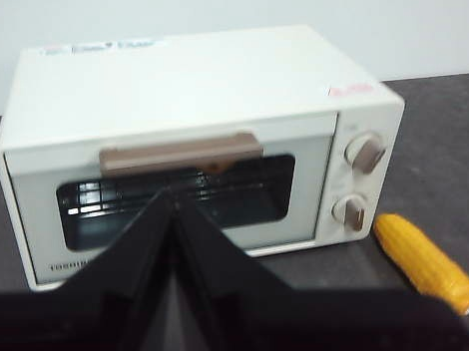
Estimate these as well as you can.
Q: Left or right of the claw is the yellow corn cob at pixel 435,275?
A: Right.
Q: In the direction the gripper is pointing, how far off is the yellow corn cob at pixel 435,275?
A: 10.0 inches.
